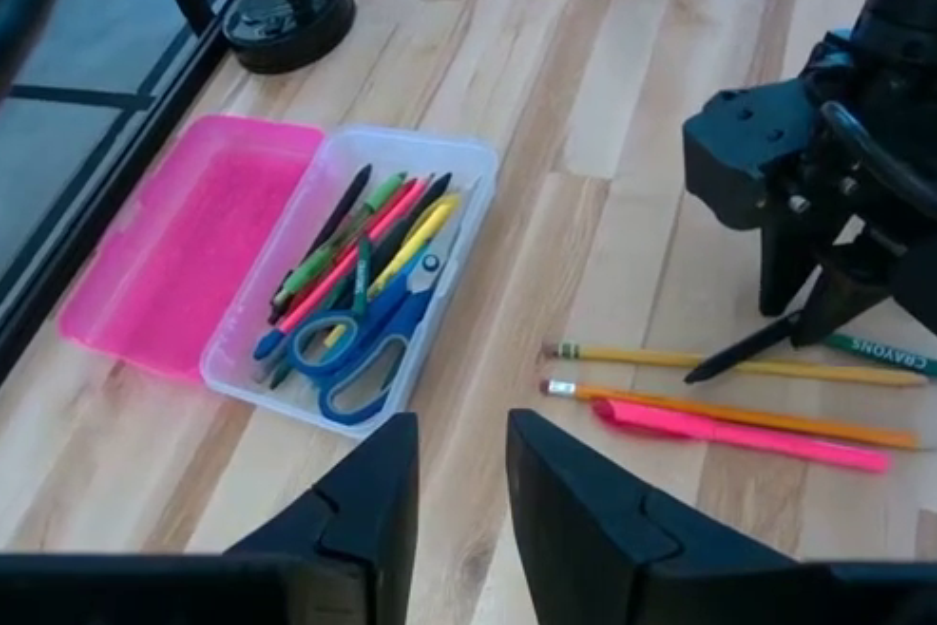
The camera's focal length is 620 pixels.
Question: Suppose the image were accidentally flipped horizontally. Would the blue-handled scissors at [381, 331] then show up to the left or right of the black pen at [778, 329]?
Answer: Right

Question: With x increasing toward the image's left edge, which of the pink lid at [187, 234] or the black pen at [778, 329] has the larger x?
Answer: The pink lid

Question: Measuring distance in pixels from the image's bottom edge, which of the black pen at [778, 329] or the pink lid at [187, 234] is farther?
Answer: The pink lid

Question: Which is nearer to bumping into the bottom border of the picture: the pink lid at [187, 234] or the black pen at [778, 329]?
Answer: The black pen

Question: Along the camera's left-right direction, which way would the blue-handled scissors at [381, 331] have to move to get farther from the pink lid at [187, 234]: left or right?
Answer: Right

